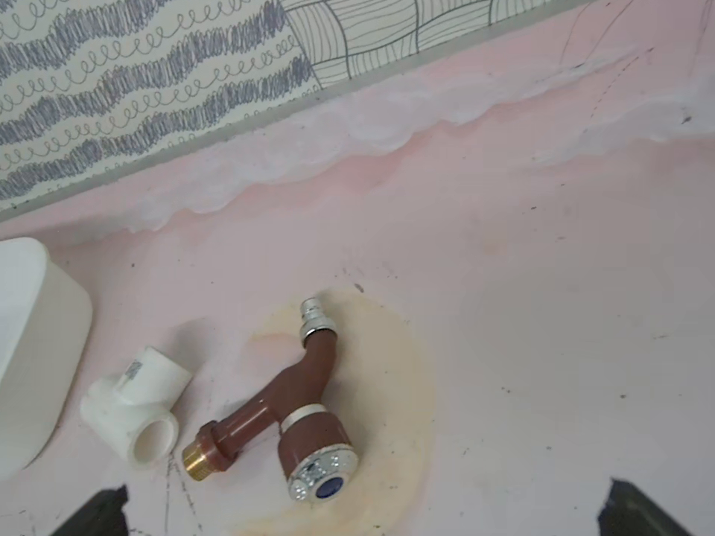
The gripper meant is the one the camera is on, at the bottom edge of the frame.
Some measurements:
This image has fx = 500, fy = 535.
<question>What's the sideways correction so the jaws line up with the yellowish stain @ (x=392, y=409) (millimeters)?</question>
<answer>right by 18</answer>
<question>How much approach distance remains between the fingertips and the yellowish stain @ (x=392, y=409) (millimeters)?</question>
<answer>149</answer>
